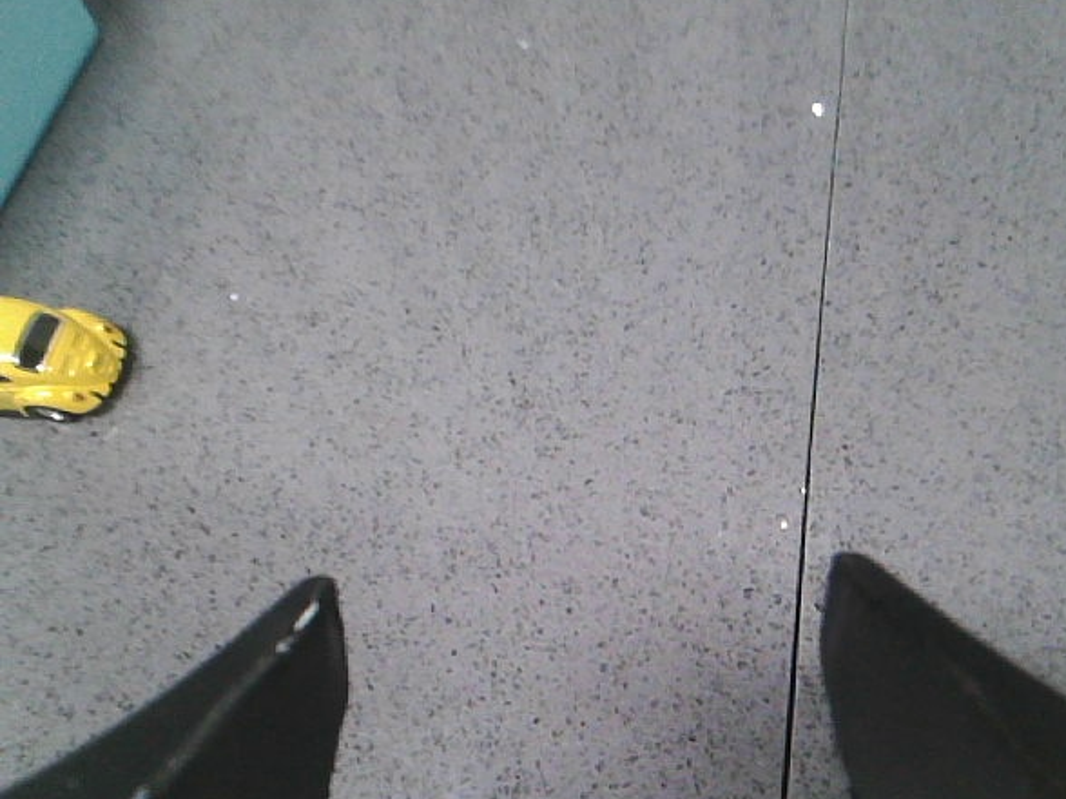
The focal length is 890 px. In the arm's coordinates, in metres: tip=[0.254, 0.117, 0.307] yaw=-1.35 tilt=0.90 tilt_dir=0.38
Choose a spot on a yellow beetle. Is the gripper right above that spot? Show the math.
Yellow beetle: pixel (62, 356)
Where the gripper would land: (717, 793)
Offset right in the image ≈ -0.247 m
Offset up in the image ≈ 0.167 m
Image right, in the arm's axes = (cos(yaw), sin(yaw)) = (cos(-1.35), sin(-1.35)) = (0.219, -0.976)
Image up, in the arm's axes = (-sin(yaw), cos(yaw)) = (0.976, 0.219)
Move = offset right * image right + offset up * image up = -0.247 * (0.219, -0.976) + 0.167 * (0.976, 0.219) = (0.109, 0.278) m
New position = tip + move = (0.254, 0.117) + (0.109, 0.278) = (0.363, 0.395) m
Length of the move = sqrt(0.109^2 + 0.278^2) = 0.299 m
Lined up (within 0.02 m)? 0.299 >= 0.02, so no
